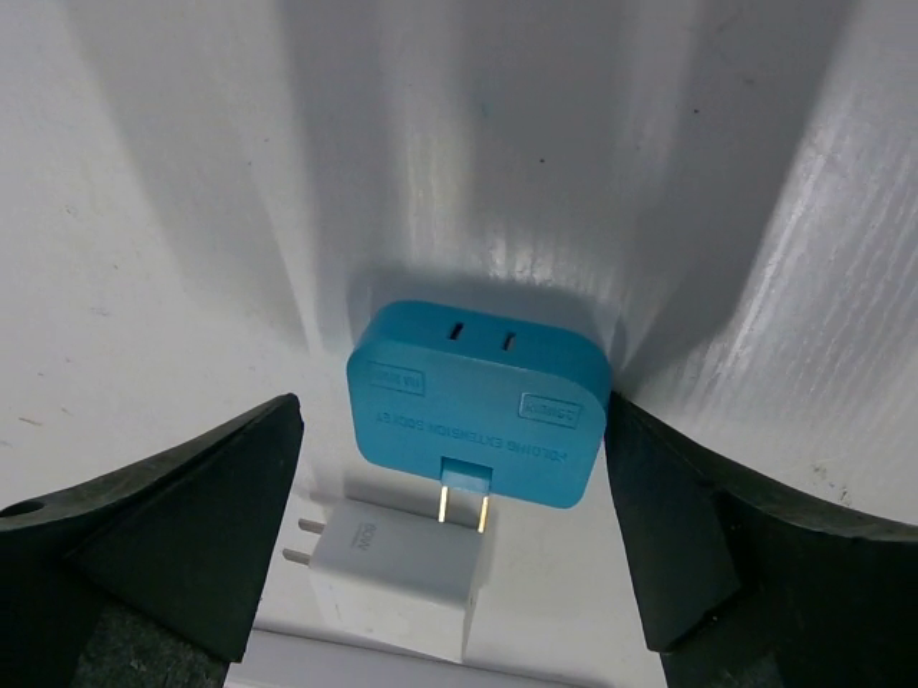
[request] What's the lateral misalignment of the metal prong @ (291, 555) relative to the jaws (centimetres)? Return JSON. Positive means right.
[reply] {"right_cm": -7.5}
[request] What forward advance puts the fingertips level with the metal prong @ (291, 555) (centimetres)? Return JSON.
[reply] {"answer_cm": 0.6}
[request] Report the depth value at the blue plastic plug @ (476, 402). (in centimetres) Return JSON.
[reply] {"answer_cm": 13.5}
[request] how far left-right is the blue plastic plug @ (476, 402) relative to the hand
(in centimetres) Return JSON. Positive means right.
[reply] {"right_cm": 0.7}
